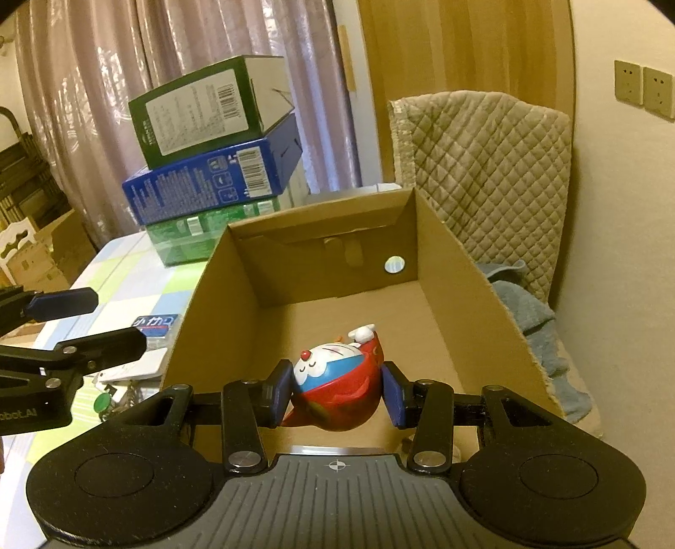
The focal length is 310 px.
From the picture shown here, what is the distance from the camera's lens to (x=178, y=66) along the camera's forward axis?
1.017m

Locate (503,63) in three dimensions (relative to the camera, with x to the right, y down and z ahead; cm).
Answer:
(34.2, -47.1, 45.6)

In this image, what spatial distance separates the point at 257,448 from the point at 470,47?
2.301ft

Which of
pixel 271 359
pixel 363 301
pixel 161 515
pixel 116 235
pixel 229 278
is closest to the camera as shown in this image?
pixel 161 515

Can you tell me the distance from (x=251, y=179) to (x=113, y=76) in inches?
57.14

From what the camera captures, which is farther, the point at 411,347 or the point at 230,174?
the point at 230,174

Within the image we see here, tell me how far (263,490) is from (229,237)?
312 mm

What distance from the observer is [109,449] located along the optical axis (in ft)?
0.161

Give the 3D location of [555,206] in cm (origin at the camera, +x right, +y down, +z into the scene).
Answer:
(49.7, -19.5, 57.4)

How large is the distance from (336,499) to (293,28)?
4.932 ft

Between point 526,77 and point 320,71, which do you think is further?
point 320,71

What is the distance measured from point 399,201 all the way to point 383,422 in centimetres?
22.2

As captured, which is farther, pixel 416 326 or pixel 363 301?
pixel 363 301

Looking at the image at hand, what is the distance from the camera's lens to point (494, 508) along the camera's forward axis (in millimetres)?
40

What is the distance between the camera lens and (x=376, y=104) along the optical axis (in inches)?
21.07

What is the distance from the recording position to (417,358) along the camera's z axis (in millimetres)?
310

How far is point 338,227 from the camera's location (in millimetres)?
336

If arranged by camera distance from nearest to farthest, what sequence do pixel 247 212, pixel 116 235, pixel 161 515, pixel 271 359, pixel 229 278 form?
pixel 161 515
pixel 229 278
pixel 271 359
pixel 247 212
pixel 116 235

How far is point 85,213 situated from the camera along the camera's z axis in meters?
1.458

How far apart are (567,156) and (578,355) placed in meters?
0.529

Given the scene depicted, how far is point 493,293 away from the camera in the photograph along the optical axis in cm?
17.8

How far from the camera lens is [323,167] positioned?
4.788ft

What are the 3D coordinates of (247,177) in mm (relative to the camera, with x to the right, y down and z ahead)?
(-130, -166, 423)
